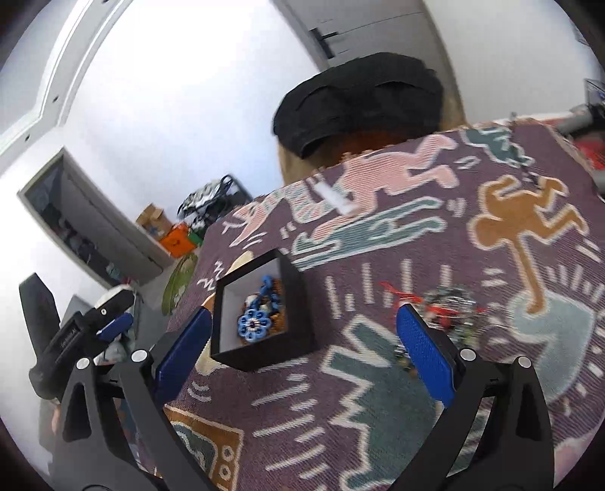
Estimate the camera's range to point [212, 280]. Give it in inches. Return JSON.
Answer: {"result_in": 16.6}
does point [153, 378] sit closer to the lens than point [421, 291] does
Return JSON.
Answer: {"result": true}
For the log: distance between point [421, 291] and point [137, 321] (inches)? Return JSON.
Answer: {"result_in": 63.7}
